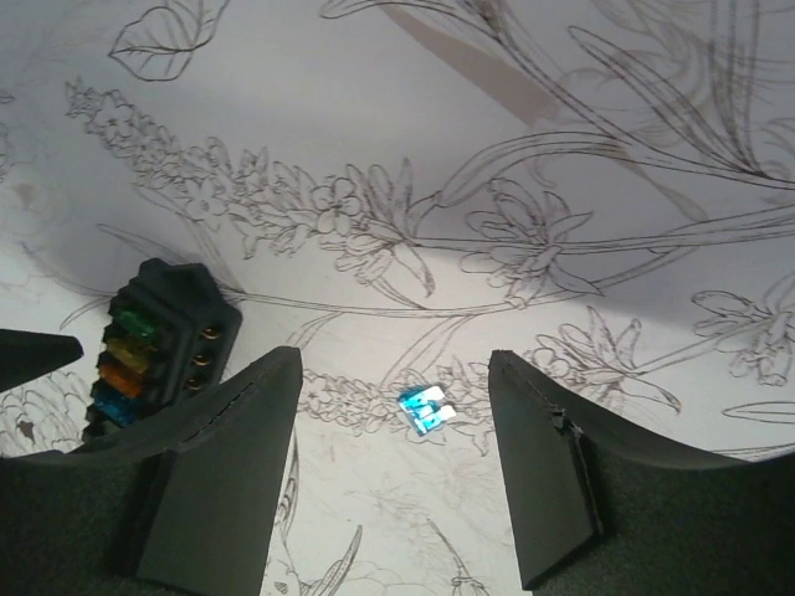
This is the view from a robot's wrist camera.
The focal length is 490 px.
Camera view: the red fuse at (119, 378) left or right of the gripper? Left.
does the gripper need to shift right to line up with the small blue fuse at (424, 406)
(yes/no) Yes.
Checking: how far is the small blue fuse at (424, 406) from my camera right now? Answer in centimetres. 20.0 cm.
